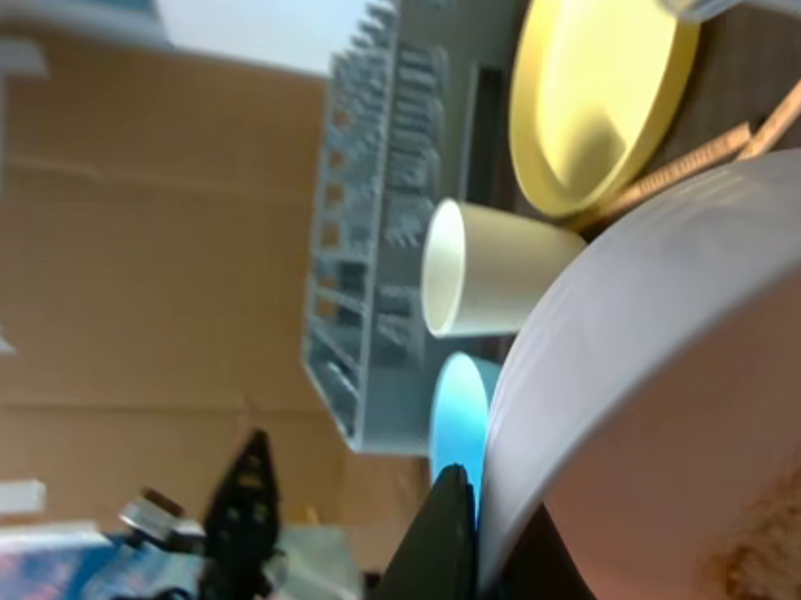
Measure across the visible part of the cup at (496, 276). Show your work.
Physical span: about 6.4 cm
Endpoints: (484, 333), (511, 215)
Apparent span = sqrt((511 - 484)^2 + (333 - 215)^2) = 121 px
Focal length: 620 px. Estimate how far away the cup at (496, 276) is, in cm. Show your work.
Depth = focal length * physical span / apparent span = 620 * 6.4 / 121 = 32.8 cm
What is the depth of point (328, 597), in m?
1.154
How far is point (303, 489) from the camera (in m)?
1.126
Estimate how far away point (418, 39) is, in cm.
47.7
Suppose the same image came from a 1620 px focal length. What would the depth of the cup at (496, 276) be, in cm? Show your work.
Depth = focal length * physical span / apparent span = 1620 * 6.4 / 121 = 85.7 cm
